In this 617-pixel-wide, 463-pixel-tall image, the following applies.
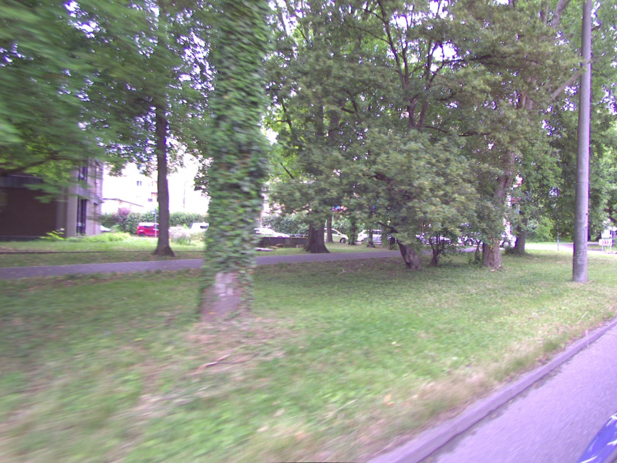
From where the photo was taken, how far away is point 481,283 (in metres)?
9.93

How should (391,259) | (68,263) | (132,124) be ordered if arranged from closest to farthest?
(132,124) → (68,263) → (391,259)

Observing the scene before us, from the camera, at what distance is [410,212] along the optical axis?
7.64m

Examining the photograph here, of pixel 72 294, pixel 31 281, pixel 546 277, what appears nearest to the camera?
pixel 72 294

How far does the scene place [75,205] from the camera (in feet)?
71.6

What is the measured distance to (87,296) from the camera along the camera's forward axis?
739 centimetres

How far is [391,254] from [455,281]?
8142 millimetres

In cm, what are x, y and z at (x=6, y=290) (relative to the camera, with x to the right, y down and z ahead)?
(-611, 115, 789)

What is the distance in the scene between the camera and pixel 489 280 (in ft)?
35.2

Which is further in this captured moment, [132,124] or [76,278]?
[76,278]

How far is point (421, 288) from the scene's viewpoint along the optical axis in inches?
360

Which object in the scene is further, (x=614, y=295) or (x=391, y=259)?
(x=391, y=259)

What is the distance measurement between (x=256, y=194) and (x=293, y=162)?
362cm

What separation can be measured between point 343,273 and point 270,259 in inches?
140

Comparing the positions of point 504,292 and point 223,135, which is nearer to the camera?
point 223,135

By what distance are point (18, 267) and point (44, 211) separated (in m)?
12.3

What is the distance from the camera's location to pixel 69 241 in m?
20.2

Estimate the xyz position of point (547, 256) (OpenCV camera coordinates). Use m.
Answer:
(12.57, 1.26, 19.86)

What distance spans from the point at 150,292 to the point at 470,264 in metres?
11.9

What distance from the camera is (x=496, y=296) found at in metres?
8.20

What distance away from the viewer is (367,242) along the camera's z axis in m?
28.9

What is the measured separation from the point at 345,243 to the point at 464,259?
13.8 m

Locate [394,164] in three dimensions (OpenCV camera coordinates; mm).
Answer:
(1698, -1258, 7465)
